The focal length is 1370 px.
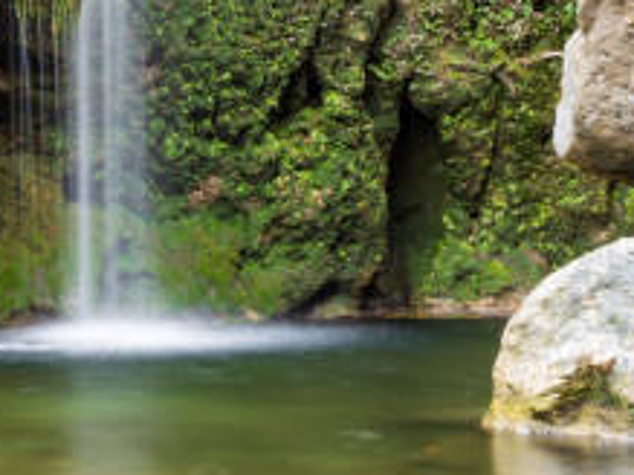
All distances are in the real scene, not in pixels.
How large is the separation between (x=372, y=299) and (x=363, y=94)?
210 cm

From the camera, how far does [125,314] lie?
13.3 meters

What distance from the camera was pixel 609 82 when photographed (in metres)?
8.31

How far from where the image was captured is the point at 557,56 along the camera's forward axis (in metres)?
14.7

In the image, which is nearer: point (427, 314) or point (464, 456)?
point (464, 456)

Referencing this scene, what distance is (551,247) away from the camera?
1468 centimetres

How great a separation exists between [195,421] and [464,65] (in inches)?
342

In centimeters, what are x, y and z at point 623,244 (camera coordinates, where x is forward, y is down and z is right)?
(634, 4, 134)

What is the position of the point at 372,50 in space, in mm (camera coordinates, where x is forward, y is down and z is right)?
(14524, -1929, 546)

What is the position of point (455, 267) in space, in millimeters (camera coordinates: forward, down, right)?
(14512, 320, 1404)

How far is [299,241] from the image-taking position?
13748 millimetres

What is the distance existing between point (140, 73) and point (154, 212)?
1.44 metres

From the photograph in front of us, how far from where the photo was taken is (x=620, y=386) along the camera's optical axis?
6.01m

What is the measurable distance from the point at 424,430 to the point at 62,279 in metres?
7.60

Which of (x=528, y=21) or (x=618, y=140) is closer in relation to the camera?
(x=618, y=140)

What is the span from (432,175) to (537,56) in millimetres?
1603

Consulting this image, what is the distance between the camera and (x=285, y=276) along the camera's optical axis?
13.7m

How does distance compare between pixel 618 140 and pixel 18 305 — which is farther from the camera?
pixel 18 305

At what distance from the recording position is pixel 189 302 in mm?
13448

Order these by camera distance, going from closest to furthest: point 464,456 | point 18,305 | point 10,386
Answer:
point 464,456 < point 10,386 < point 18,305

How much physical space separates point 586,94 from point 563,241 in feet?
21.2

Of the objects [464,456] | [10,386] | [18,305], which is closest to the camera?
[464,456]

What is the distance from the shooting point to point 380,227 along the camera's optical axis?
13999 millimetres
